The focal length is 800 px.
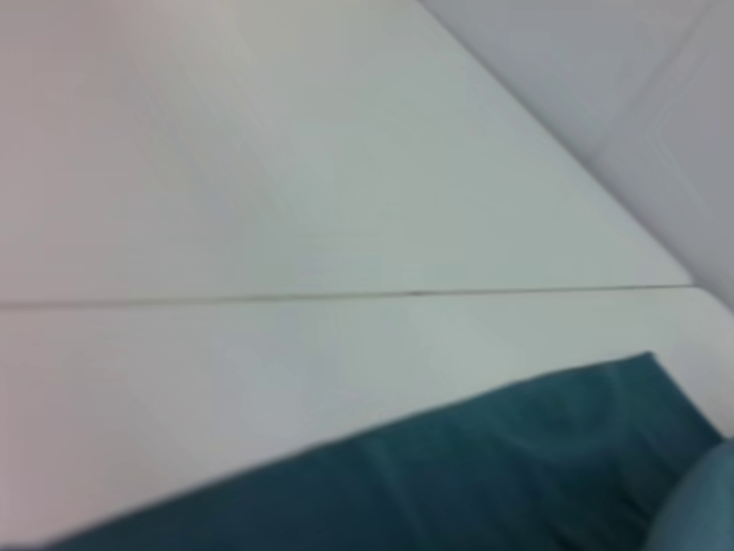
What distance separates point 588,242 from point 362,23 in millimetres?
378

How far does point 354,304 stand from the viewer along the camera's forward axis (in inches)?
19.56

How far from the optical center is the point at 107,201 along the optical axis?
44.6 cm

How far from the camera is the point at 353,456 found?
39.4cm

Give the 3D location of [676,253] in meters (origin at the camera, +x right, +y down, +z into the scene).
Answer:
(0.355, -0.026, 0.927)

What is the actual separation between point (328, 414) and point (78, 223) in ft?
0.531

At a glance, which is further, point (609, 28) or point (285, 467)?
point (609, 28)

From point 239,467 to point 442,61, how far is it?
0.761 meters

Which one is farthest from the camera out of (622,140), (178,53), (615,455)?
(622,140)

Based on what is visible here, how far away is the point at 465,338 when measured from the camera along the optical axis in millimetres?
537

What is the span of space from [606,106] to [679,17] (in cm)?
12.3

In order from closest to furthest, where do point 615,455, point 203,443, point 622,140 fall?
point 203,443 → point 615,455 → point 622,140

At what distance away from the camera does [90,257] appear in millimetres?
405

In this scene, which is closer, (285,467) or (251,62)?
(285,467)

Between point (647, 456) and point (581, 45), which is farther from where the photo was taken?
point (581, 45)

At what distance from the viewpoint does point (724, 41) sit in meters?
0.888

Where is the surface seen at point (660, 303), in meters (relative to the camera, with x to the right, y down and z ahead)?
(0.285, 0.027, 0.781)

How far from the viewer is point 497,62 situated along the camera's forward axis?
3.575 feet

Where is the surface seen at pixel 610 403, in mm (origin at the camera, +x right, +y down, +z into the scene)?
(171, 90, 566)

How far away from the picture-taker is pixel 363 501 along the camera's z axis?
0.375 metres

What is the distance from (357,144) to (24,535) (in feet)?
1.517

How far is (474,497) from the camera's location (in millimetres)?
418

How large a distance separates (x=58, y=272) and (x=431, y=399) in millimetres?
213
